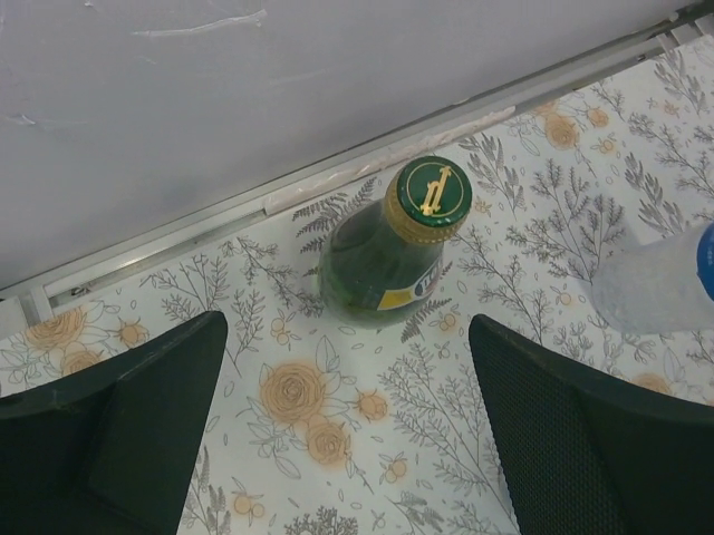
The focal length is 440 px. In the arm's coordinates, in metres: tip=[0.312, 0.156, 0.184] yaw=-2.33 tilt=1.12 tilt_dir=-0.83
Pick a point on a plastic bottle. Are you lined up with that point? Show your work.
Plastic bottle: pixel (658, 284)
Spot straight below the gripper: (316, 353)
Error right in the image: about 0.212 m
Error up in the image: about 0.040 m
Image right, in the arm's axes = (cos(yaw), sin(yaw)) = (cos(-2.33), sin(-2.33)) = (-0.688, -0.725)
Image up, in the arm's axes = (-sin(yaw), cos(yaw)) = (0.725, -0.688)
Move = error right * image right + error up * image up = 0.212 * (-0.688, -0.725) + 0.040 * (0.725, -0.688) = (-0.117, -0.181) m
Goal = tip + move = (0.312, 0.156) + (-0.117, -0.181) = (0.195, -0.025) m
Length of the move = sqrt((-0.117)^2 + (-0.181)^2) = 0.216 m
Lined up (within 0.02 m)? 0.216 >= 0.02, so no
